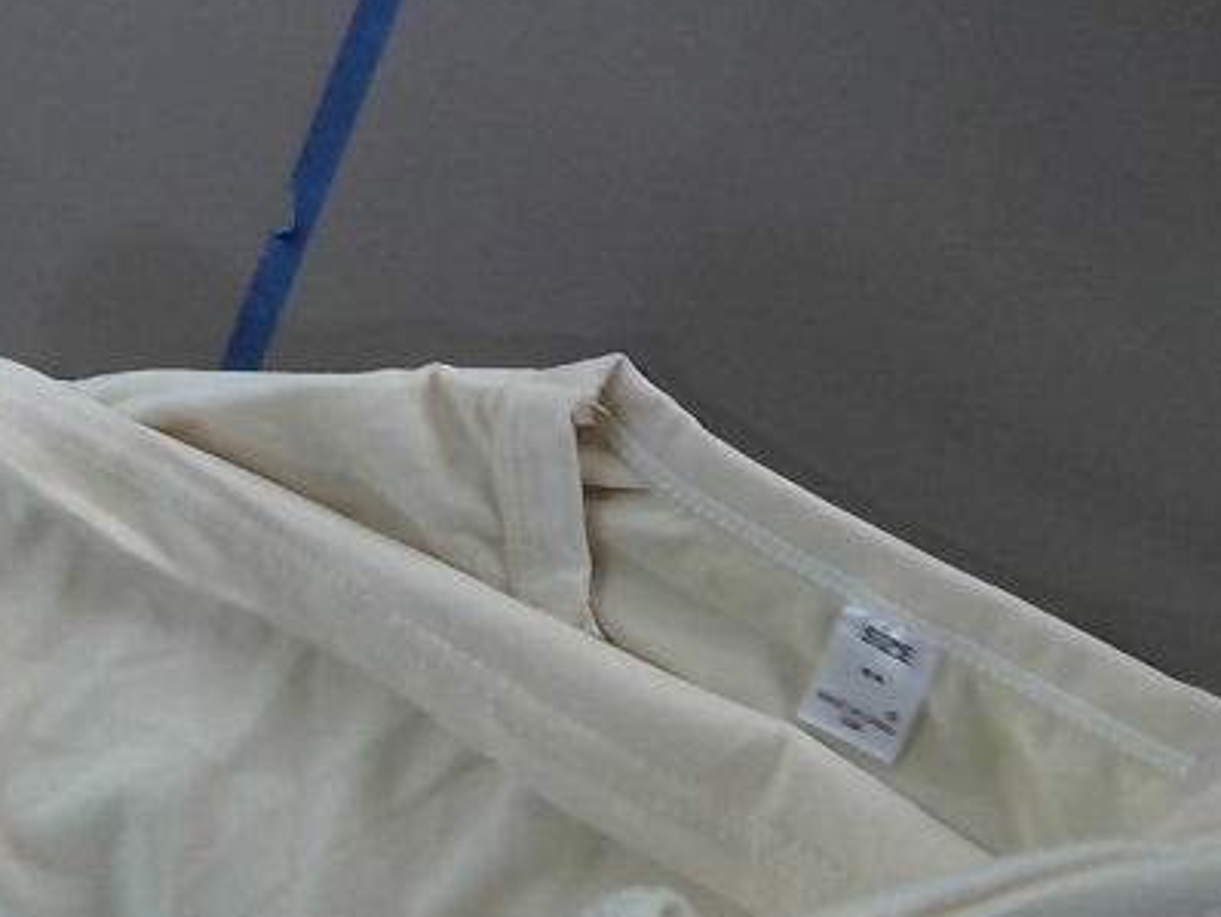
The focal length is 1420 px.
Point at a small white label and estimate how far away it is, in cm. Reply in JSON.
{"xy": [869, 691], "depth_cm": 27.9}
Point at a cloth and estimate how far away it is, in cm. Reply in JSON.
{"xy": [302, 716], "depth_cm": 31.0}
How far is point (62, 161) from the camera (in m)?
0.34
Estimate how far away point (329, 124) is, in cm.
31.9
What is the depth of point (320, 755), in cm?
30.8
